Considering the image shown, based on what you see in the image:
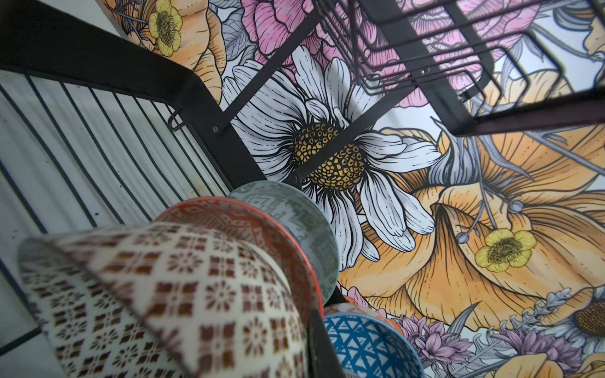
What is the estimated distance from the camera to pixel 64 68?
0.512ft

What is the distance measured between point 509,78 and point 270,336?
329mm

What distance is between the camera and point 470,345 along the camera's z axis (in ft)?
1.055

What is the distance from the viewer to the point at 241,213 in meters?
0.114

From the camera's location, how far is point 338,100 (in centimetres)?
27.1

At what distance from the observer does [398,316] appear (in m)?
0.339

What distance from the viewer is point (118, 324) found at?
0.103 m

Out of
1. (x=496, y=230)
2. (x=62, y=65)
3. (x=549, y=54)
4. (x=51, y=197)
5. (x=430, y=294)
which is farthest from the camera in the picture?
(x=430, y=294)

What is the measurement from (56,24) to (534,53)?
1.325 ft

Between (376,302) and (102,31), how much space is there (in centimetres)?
42.4

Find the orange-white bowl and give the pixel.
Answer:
(235, 216)

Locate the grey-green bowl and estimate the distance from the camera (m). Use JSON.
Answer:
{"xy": [295, 213], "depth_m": 0.171}

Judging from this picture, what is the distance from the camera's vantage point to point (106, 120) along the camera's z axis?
179 mm

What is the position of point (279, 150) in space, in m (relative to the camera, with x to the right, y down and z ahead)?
(-0.026, -0.068, 0.310)

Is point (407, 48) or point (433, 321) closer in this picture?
point (407, 48)

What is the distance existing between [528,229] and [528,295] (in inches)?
3.56

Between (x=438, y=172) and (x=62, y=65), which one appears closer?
(x=62, y=65)

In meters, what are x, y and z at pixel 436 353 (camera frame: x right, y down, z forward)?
(0.226, 0.231, 0.341)

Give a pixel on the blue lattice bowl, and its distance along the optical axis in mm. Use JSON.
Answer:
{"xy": [360, 343], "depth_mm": 228}

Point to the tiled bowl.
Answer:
(164, 294)

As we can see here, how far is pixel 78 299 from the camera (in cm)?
8.9
